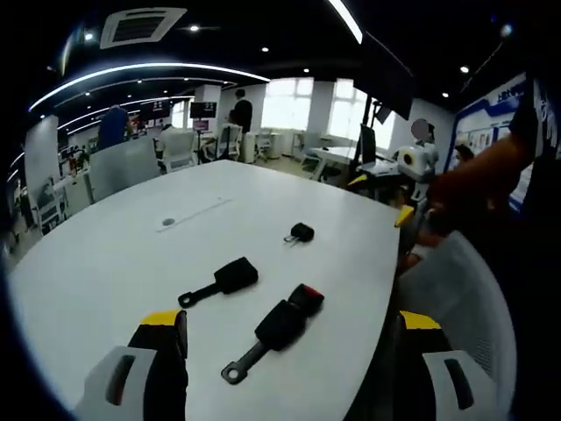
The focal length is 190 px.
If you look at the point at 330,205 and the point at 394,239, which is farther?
the point at 330,205

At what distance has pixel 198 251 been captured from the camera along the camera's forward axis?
0.388m

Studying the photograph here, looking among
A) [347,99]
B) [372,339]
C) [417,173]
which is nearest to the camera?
[372,339]

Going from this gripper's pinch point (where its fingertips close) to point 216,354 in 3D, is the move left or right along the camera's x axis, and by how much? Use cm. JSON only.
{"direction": "left", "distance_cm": 10.8}

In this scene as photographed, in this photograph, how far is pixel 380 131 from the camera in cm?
346.8

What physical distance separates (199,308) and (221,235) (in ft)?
0.716

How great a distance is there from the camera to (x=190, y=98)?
4.799 m

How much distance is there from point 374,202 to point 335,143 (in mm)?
3945

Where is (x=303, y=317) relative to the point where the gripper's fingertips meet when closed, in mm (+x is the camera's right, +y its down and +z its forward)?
(19, 84, 144)

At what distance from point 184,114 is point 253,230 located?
695.1 cm

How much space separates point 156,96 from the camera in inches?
155.53

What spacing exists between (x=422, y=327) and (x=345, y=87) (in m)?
5.045

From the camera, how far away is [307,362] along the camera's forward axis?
21.1 centimetres

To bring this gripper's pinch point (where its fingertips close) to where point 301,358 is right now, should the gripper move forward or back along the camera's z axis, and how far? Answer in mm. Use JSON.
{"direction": "forward", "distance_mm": 102}

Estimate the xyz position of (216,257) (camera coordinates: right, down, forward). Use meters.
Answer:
(-0.160, 0.071, 0.381)

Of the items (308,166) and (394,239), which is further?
(308,166)

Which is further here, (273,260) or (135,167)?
(135,167)

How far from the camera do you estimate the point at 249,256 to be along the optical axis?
39.8cm

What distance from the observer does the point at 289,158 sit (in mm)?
4989

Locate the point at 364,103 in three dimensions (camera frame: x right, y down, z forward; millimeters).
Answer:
(1777, -2873, 3457)

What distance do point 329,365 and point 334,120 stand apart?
485.7cm

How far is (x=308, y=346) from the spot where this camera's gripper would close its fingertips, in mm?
173

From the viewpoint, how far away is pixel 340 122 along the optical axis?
395.0cm

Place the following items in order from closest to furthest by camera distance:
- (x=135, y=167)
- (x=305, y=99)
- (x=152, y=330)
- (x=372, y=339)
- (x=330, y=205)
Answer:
(x=152, y=330)
(x=372, y=339)
(x=330, y=205)
(x=135, y=167)
(x=305, y=99)

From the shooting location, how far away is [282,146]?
197.43 inches

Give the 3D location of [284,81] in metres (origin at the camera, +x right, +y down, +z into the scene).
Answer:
(-0.140, -4.163, 4.187)

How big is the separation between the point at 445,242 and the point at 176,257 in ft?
1.874
